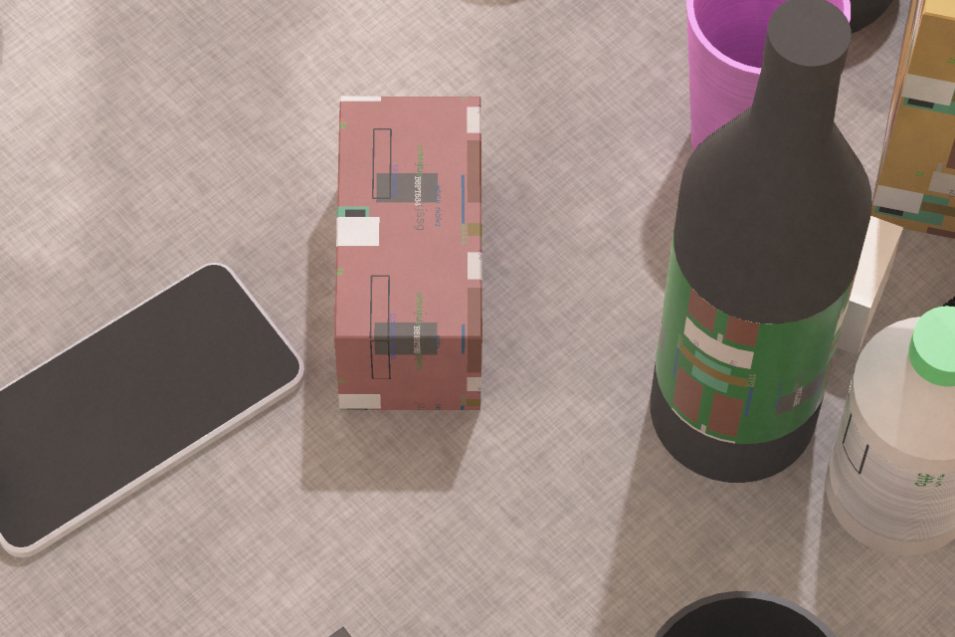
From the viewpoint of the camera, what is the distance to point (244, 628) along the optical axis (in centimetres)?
121.5

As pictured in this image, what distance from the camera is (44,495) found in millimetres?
1235

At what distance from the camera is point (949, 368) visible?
1.120 m

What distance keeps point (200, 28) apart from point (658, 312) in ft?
0.881

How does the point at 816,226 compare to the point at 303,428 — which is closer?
the point at 816,226

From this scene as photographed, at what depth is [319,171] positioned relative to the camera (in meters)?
1.326

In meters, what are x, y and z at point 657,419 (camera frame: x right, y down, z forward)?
(0.080, 0.045, 1.252)

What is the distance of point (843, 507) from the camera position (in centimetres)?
122.8

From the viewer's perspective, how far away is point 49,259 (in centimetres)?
130.2

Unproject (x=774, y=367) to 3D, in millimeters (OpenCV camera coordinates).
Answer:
(122, 20, 1153)

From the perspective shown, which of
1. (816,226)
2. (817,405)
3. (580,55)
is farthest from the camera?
(580,55)

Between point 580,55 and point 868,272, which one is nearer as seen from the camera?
point 868,272

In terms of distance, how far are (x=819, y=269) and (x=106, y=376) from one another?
351 millimetres

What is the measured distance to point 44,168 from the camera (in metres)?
1.325

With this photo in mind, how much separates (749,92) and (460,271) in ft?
0.497

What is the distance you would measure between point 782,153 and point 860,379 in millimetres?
150

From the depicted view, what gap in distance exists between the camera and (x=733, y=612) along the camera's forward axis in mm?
1150
